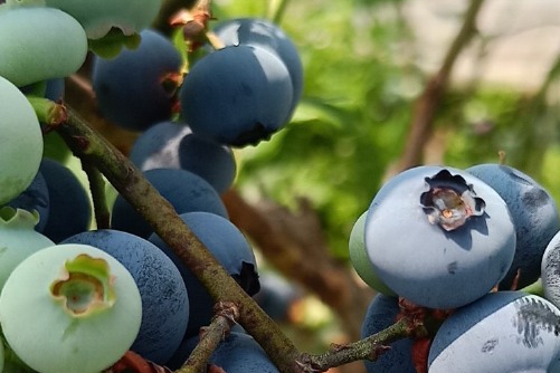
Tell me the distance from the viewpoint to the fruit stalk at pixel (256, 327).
The fruit stalk at pixel (256, 327) sits 15.0cm from the camera.
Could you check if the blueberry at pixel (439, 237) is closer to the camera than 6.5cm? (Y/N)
N
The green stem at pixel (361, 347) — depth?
The range from the camera to the green stem at pixel (361, 347) is 15.0cm.
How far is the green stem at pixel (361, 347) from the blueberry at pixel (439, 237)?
The vector from the green stem at pixel (361, 347) to the blueberry at pixel (439, 237) has a length of 1.6cm.
